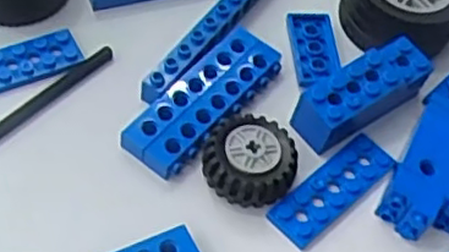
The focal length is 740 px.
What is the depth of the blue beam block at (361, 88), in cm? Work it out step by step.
Edge pixels: (296, 132), (423, 54)
True size ≈ 5.1 cm
Apparent size = √((423 − 296)² + (132 − 54)²) = 149 px
Depth = focal length × true size ÷ apparent size = 740 × 5.1 ÷ 149 = 25.3 cm
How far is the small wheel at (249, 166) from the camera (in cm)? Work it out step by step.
Edge pixels: (201, 160), (298, 160)
True size ≈ 3.1 cm
Apparent size = 298 − 201 = 97 px
Depth = focal length × true size ÷ apparent size = 740 × 3.1 ÷ 97 = 23.6 cm
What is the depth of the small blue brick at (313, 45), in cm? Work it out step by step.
Edge pixels: (296, 12), (310, 85)
True size ≈ 2.7 cm
Apparent size = √((310 − 296)² + (85 − 12)²) = 74 px
Depth = focal length × true size ÷ apparent size = 740 × 2.7 ÷ 74 = 27.0 cm
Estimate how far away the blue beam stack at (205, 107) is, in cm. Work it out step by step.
Edge pixels: (140, 161), (265, 42)
True size ≈ 5.9 cm
Apparent size = √((265 − 140)² + (161 − 42)²) = 173 px
Depth = focal length × true size ÷ apparent size = 740 × 5.9 ÷ 173 = 25.2 cm
